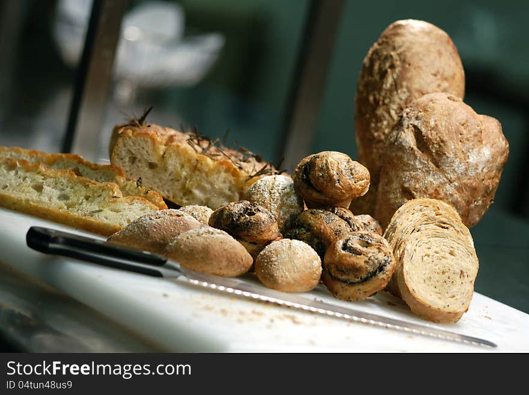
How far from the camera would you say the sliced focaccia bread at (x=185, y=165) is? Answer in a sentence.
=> The depth is 76 centimeters.
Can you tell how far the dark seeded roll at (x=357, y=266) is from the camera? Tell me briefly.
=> Depth: 60 centimeters.
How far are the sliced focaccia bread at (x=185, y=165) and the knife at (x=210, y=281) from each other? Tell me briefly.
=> 20 centimeters or so.
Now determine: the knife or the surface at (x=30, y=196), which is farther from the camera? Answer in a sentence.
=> It's the surface at (x=30, y=196).
